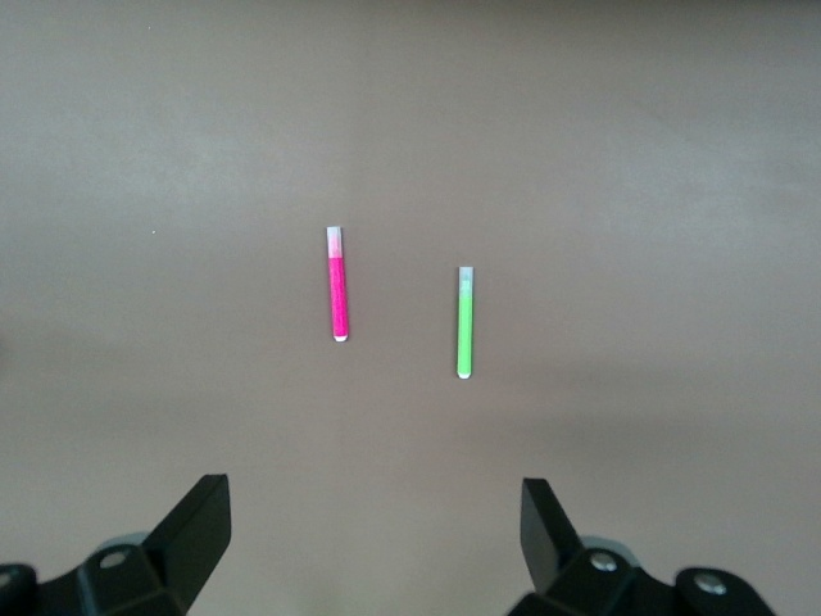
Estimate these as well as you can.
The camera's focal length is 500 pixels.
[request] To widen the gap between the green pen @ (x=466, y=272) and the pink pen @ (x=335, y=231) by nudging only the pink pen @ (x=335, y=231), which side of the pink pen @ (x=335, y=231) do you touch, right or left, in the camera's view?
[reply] right
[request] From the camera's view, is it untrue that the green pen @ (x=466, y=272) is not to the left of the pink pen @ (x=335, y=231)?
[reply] no
